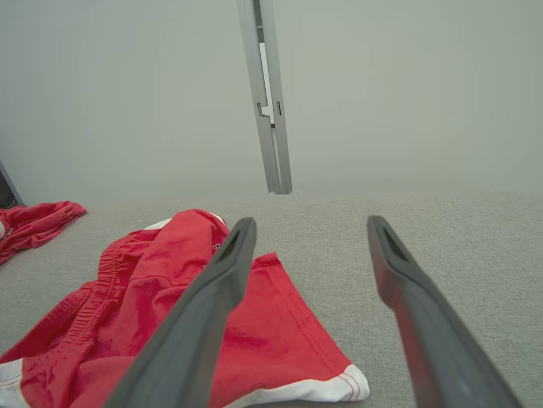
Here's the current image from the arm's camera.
distance from the spot at pixel [418, 309] to the spot at pixel [505, 107] in centimeters? No need to be exact.
80 centimetres
How far does the spot at pixel [184, 84] sit from the spot at pixel [415, 75] in centimeters? No need to be exact.
60 centimetres
At what distance from the camera does the spot at pixel [147, 281] appear in centimeters? No need to be exact.
26 centimetres
